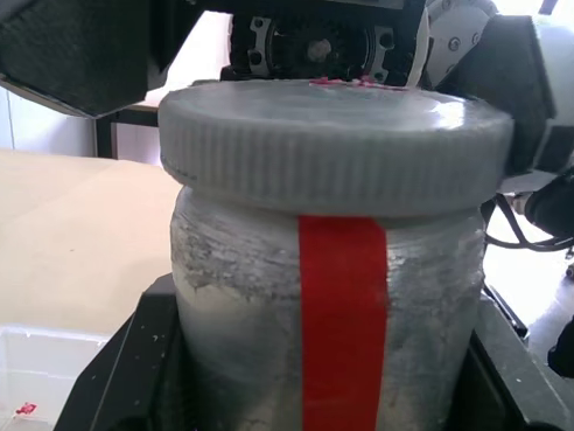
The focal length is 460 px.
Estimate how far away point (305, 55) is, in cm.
12.4
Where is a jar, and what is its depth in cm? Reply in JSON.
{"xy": [327, 367], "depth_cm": 5.8}
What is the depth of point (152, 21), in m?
0.100
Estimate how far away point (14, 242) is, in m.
0.410
